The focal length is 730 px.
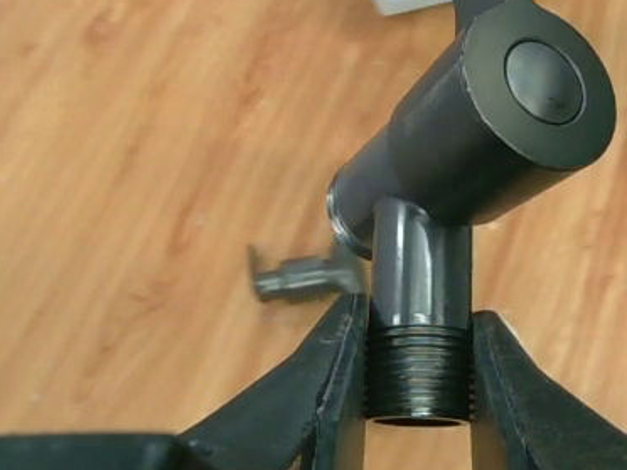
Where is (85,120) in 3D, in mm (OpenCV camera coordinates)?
(-190, -97, 649)

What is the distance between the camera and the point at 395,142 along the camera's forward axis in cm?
13.1

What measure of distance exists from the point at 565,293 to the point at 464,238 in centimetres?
33.0

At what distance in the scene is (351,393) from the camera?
0.349ft

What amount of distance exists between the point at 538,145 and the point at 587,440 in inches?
1.89

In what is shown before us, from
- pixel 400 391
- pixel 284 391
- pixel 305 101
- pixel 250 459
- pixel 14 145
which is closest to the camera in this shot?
pixel 250 459

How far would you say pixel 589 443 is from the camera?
0.242 feet

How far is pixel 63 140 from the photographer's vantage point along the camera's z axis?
2.120 feet

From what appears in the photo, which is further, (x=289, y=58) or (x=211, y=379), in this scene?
(x=289, y=58)

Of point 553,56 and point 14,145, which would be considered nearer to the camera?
point 553,56

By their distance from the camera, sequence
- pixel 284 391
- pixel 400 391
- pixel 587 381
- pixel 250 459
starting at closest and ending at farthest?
pixel 250 459, pixel 284 391, pixel 400 391, pixel 587 381

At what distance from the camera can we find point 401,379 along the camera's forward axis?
126 millimetres

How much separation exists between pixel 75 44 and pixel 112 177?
0.555 ft

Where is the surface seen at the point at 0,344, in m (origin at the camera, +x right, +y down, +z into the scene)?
(-0.223, 0.079, 0.567)

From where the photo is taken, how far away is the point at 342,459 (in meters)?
0.095

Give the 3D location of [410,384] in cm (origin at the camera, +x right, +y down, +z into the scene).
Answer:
(1.7, 2.6, 12.5)

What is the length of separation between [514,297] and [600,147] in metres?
0.349

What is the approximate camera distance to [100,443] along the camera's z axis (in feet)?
0.119

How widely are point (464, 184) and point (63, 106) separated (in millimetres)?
606

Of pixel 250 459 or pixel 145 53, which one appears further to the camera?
pixel 145 53

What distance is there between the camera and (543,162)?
107mm

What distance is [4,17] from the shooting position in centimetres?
75.7
